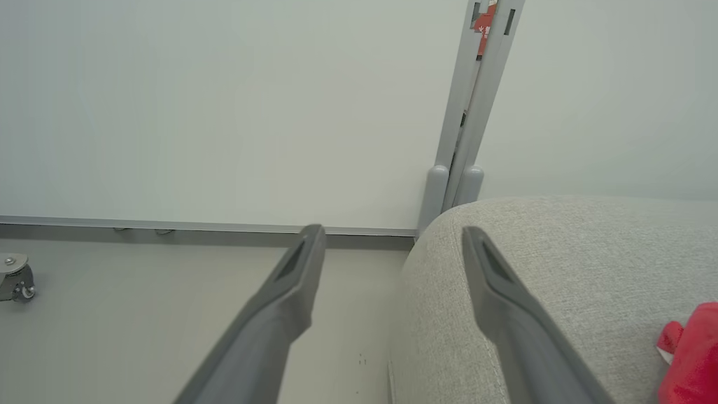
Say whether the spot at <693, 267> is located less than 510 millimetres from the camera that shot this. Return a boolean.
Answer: True
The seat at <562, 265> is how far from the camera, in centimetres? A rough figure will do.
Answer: 27
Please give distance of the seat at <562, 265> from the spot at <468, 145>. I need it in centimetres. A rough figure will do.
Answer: 37
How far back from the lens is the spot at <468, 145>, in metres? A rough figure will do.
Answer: 0.61
